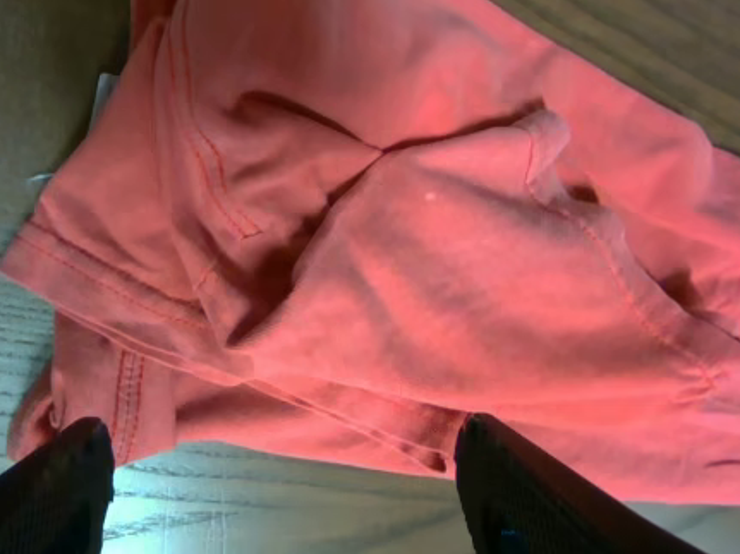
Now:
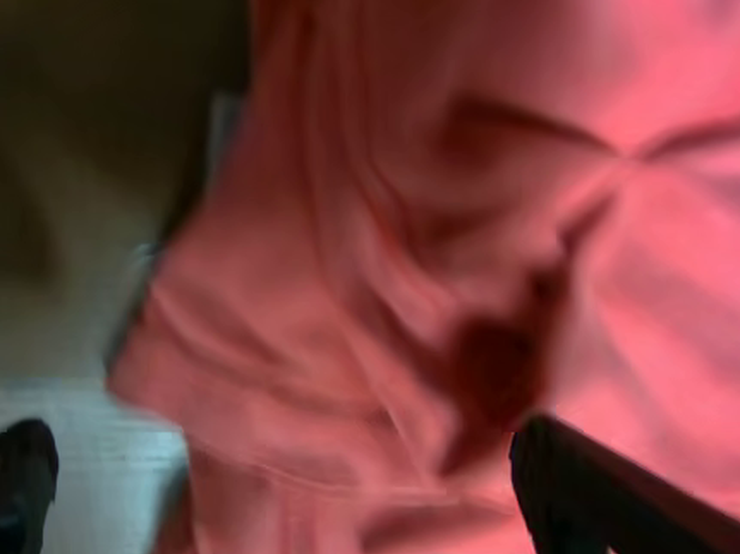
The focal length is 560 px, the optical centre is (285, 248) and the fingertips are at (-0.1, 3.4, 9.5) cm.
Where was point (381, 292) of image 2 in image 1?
[203, 219]
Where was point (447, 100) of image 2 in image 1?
[246, 92]
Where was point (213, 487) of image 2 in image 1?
[69, 339]
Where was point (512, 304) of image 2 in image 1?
[294, 238]
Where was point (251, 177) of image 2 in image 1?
[117, 126]
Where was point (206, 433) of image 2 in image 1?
[69, 302]
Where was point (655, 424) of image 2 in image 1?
[382, 328]
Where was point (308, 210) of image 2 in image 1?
[153, 151]
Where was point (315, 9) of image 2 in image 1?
[165, 23]
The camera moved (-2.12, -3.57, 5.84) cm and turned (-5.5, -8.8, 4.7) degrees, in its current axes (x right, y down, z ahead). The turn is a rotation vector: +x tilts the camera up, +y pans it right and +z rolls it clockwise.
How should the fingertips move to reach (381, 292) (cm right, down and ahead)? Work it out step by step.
Same point in image 1: (203, 219)
Lens distortion: small
With the camera's turn undone = (203, 219) rotated by (5.5, 8.8, -4.7) degrees = (285, 169)
Disparity in y = 169 - 292 = -123 px
Pixels from centre = 169 - 248 = -79 px
Depth = (focal length * move down - pixels from centre * move ahead) / disparity = (560 * (-3.57) - (-79) * 5.84) / (-123) = (-1999.2 - (-461.36)) / (-123) = -1537.84 / (-123) = 12.5 cm
Right of the camera = (x - centre x) * depth / focal length = (381 - 285) * 12.5 / 560 = 2.1 cm
Down from the camera = (y - centre y) * depth / focal length = (292 - 248) * 12.5 / 560 = 1.0 cm
Offset = (right, down, depth) - fingertips = (2.1, 1.0, 12.5) - (-0.1, 3.4, 9.5) = (2.2, -2.4, 3.0) cm
Between the fingers? no
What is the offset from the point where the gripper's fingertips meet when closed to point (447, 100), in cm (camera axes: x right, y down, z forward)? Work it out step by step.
Same point in image 1: (246, 92)
Lens distortion: small
With the camera's turn undone = (246, 92) rotated by (5.5, 8.8, -4.7) degrees = (317, 33)
Disparity in x = 317 - 447 = -130 px
Pixels from centre = 317 - 285 = 32 px
Depth = (focal length * move right - pixels from centre * move ahead) / disparity = (560 * (-2.12) - 32 * 5.84) / (-130) = (-1187.2 - 186.88) / (-130) = -1374.08 / (-130) = 10.6 cm
Right of the camera = (x - centre x) * depth / focal length = (447 - 285) * 10.6 / 560 = 3.1 cm
Down from the camera = (y - centre y) * depth / focal length = (100 - 248) * 10.6 / 560 = -2.8 cm
Offset = (right, down, depth) - fingertips = (3.1, -2.8, 10.6) - (-0.1, 3.4, 9.5) = (3.2, -6.2, 1.1) cm
Between the fingers? no
